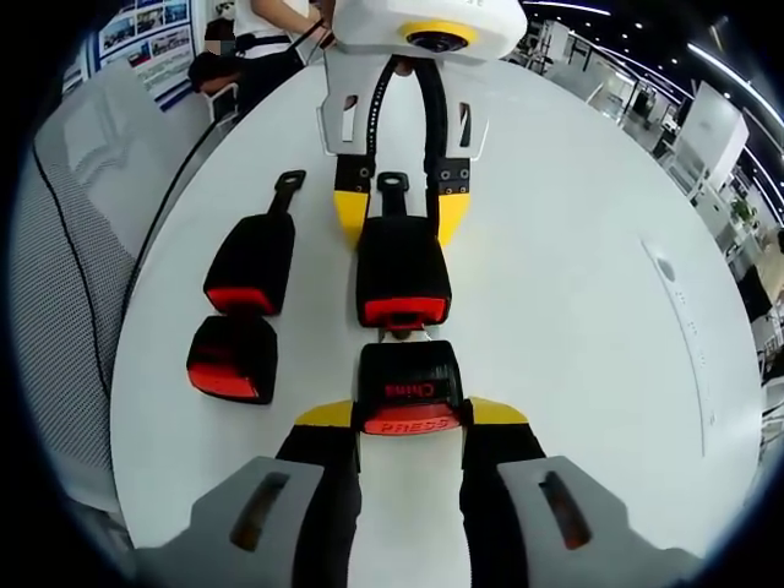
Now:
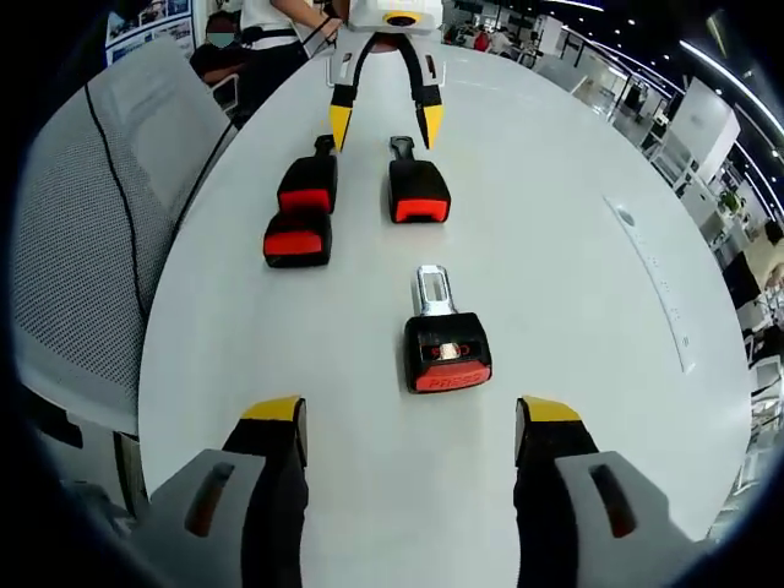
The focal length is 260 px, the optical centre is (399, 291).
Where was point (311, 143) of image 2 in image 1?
[274, 185]
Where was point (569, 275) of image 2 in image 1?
[604, 384]
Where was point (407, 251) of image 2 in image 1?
hidden
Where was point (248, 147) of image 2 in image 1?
[206, 187]
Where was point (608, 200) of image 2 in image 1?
[646, 247]
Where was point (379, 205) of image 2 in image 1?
[348, 296]
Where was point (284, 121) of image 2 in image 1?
[253, 148]
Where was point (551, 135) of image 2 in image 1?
[580, 159]
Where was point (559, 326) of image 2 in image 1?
[579, 465]
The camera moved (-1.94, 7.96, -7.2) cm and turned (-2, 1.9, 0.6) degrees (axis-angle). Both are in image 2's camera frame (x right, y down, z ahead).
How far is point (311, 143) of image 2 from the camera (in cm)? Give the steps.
In image 1: (274, 185)
Lens distortion: too large to triangulate
Depth: about 29.1 cm
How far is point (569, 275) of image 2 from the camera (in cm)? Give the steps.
In image 1: (604, 384)
Lens distortion: too large to triangulate
Depth: about 22.0 cm
